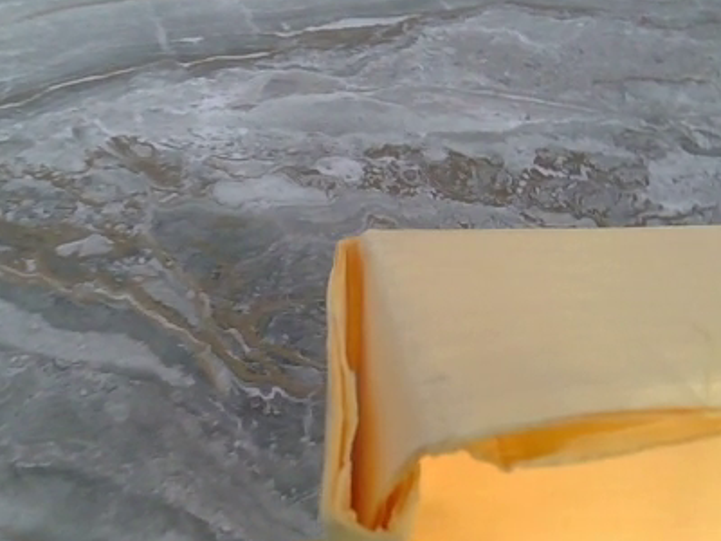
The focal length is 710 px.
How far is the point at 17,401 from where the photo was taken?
18.2cm

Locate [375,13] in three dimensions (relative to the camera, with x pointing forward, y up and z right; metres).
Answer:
(0.329, 0.116, 0.007)

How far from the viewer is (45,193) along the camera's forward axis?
0.745ft

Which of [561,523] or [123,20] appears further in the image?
[123,20]

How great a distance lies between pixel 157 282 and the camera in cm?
21.4

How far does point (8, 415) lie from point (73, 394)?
17 mm

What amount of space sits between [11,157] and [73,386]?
0.091m

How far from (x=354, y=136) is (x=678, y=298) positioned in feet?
0.720

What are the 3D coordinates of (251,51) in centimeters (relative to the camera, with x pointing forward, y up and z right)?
(29.4, 8.9, -4.5)

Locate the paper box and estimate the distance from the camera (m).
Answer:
[620,334], 0.058 m

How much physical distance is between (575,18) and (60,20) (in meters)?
0.241

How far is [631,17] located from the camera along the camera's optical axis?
0.374 metres

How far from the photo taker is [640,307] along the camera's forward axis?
6.2 centimetres

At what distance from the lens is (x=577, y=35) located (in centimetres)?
35.2

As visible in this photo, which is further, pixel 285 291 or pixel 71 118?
pixel 71 118

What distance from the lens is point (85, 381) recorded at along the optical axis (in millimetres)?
189

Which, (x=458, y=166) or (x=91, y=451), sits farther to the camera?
(x=458, y=166)

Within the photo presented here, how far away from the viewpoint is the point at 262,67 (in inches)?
11.36
